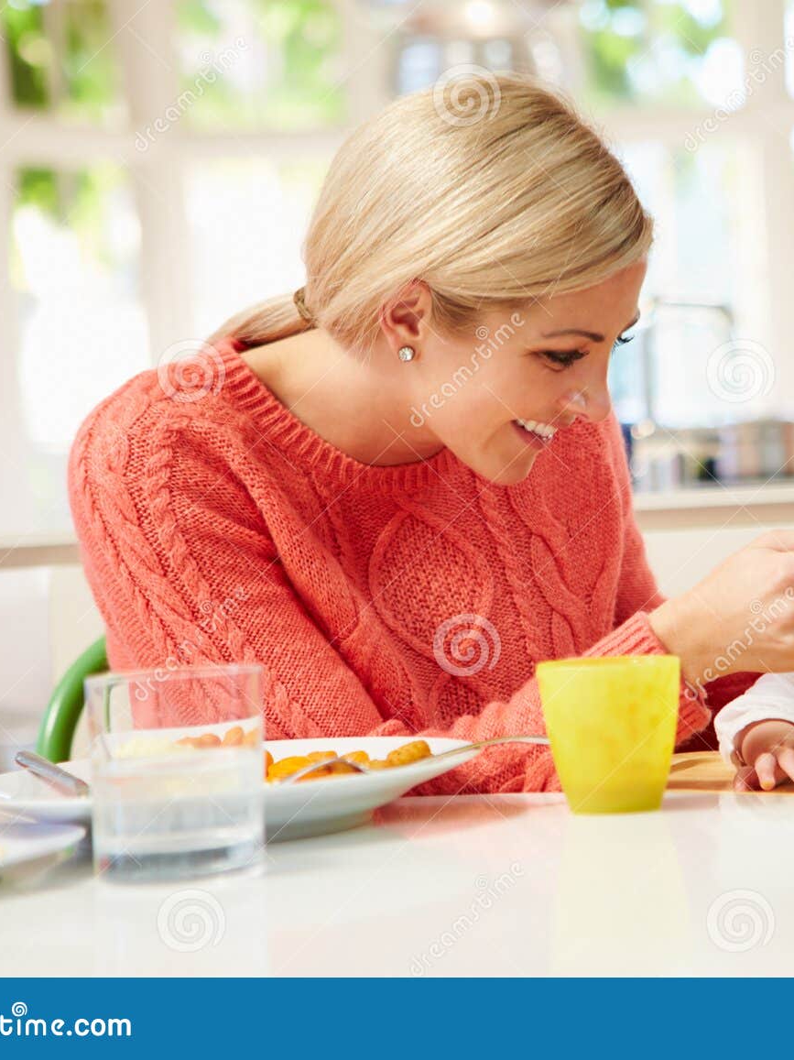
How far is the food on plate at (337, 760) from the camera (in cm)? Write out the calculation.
Edges: (265, 772), (434, 755)
True size ≈ 11.3 cm
Size in the image = √((434 − 265)² + (772 − 755)²) = 170 px
Focal length ≈ 1400 px
Distance = focal length × true size ÷ size in the image = 1400 × 11.3 ÷ 170 = 93.1 cm
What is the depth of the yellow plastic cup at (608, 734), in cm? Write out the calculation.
Edges: (608, 657), (608, 814)
True size ≈ 10.3 cm
Size in the image = 814 − 657 = 157 px
Distance = focal length × true size ÷ size in the image = 1400 × 10.3 ÷ 157 = 91.8 cm
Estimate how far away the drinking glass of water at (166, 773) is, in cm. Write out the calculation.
Edges: (176, 667), (176, 879)
True size ≈ 11.7 cm
Size in the image = 879 − 667 = 212 px
Distance = focal length × true size ÷ size in the image = 1400 × 11.7 ÷ 212 = 77.3 cm
